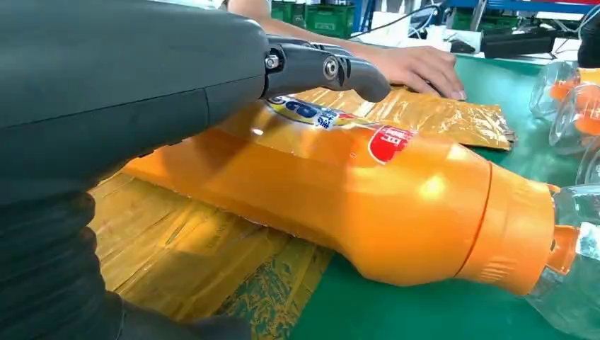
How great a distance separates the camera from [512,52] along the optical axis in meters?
0.651

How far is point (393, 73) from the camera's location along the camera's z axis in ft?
1.297

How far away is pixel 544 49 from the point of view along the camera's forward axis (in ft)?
2.088

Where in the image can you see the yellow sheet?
(177, 248)

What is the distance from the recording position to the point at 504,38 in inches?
25.56
